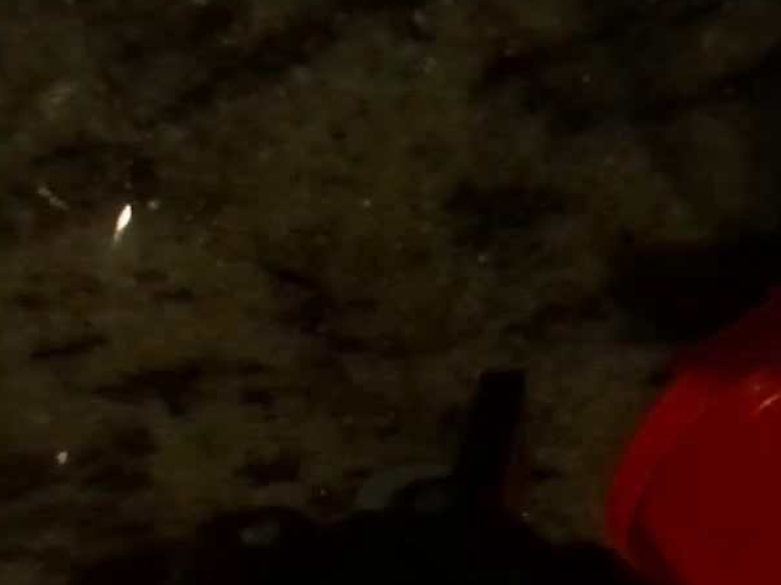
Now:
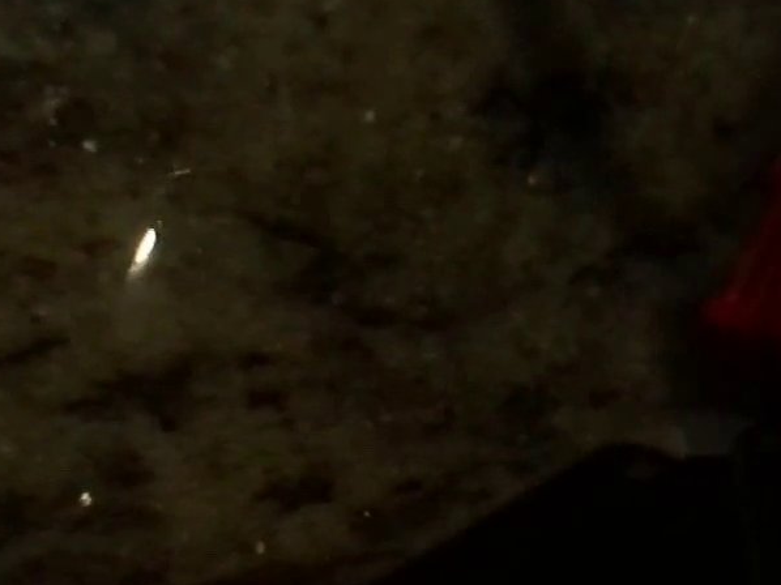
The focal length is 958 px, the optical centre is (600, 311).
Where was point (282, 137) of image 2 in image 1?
[298, 212]
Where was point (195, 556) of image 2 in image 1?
[179, 514]
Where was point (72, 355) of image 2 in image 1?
[110, 353]
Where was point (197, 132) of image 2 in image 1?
[235, 202]
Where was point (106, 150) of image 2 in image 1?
[164, 208]
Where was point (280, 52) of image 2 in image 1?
[306, 154]
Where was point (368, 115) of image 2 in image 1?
[365, 202]
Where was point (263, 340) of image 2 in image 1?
[260, 354]
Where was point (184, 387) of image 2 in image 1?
[193, 383]
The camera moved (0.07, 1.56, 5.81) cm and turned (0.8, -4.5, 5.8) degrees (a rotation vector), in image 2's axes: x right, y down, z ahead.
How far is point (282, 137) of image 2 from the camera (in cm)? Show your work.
Match in image 1: (298, 212)
Lens distortion: small
Without the rotation = (298, 212) rotated by (-0.8, 4.5, -5.8) degrees = (372, 254)
Disparity in y = 254 - 137 = 117 px
Pixels from centre = 254 - 311 = -57 px
Depth = (focal length · move down - pixels from centre · move ahead) / disparity = (958 · 1.56 - (-57) · 5.81) / 117 = (1494.48 - (-331.17)) / 117 = 1825.65 / 117 = 15.6 cm
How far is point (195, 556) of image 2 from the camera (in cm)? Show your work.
Match in image 1: (179, 514)
Lens distortion: small
Without the rotation = (179, 514) rotated by (-0.8, 4.5, -5.8) degrees = (287, 558)
Disparity in x = 287 - 195 = 92 px
Pixels from centre = 287 - 600 = -313 px
Depth = (focal length · move right - pixels from centre · move ahead) / disparity = (958 · 0.07 - (-313) · 5.81) / 92 = (67.06 - (-1818.53)) / 92 = 1885.59 / 92 = 20.5 cm
